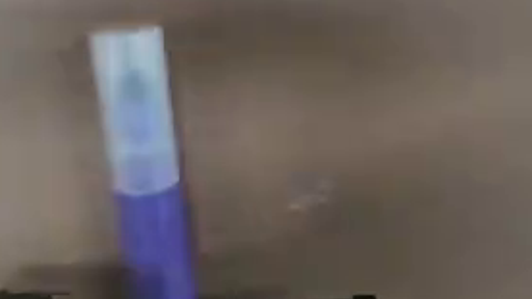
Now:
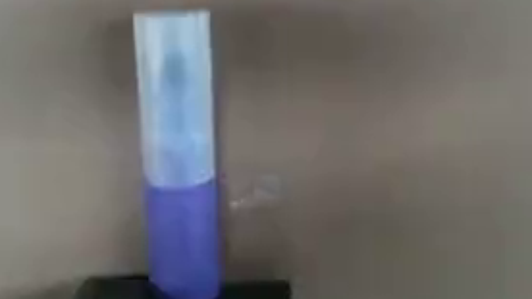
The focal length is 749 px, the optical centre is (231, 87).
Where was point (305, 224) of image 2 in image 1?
[354, 226]
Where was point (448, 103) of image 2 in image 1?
[490, 116]
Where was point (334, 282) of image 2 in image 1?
[380, 281]
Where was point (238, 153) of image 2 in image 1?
[294, 159]
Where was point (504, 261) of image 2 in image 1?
out of view
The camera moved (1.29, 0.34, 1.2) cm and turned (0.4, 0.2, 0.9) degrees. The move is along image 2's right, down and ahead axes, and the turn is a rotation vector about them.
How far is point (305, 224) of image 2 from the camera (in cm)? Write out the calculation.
In image 1: (354, 226)
Lens distortion: small
Corrected for the turn = (354, 226) rotated by (-0.4, -0.2, -0.9) degrees = (354, 229)
Shift in x = 354 − 305 = 49 px
Pixels from centre = 354 − 231 = 123 px
Depth = (focal length × move right − pixels from centre × move ahead) ÷ shift = (749 × 1.29 − 123 × 1.2) ÷ 49 = (966.21 − 147.6) ÷ 49 = 818.61 ÷ 49 = 16.7 cm
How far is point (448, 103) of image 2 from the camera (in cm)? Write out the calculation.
In image 1: (490, 116)
Lens distortion: small
Corrected for the turn = (490, 116) rotated by (-0.4, -0.2, -0.9) degrees = (488, 117)
Shift in x = 488 − 448 = 40 px
Pixels from centre = 488 − 231 = 257 px
Depth = (focal length × move right − pixels from centre × move ahead) ÷ shift = (749 × 1.29 − 257 × 1.2) ÷ 40 = (966.21 − 308.4) ÷ 40 = 657.81 ÷ 40 = 16.4 cm
